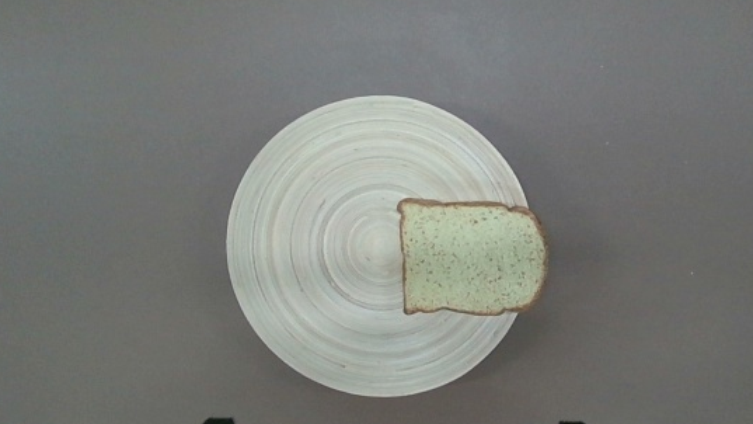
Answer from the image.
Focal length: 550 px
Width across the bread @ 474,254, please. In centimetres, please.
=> About 13.9 centimetres across.
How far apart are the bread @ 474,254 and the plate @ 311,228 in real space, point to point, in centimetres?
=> 16.7 centimetres
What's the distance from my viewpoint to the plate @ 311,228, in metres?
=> It's 0.552 metres away.
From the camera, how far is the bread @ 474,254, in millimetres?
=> That's 522 millimetres.
